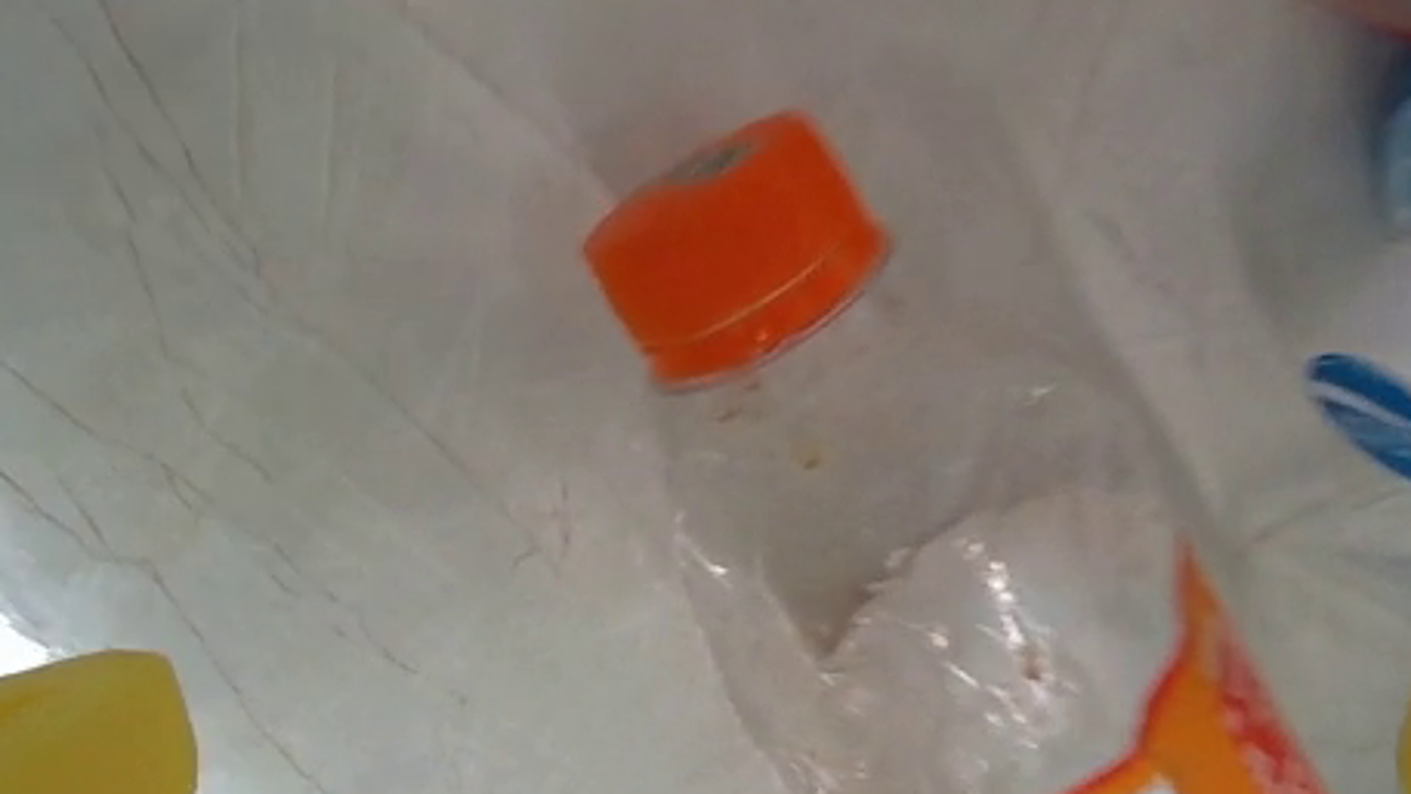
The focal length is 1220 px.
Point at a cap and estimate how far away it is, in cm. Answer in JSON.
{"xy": [724, 261], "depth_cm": 13.3}
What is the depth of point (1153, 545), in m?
0.142
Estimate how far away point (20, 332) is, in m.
0.133
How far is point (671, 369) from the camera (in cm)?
13.6
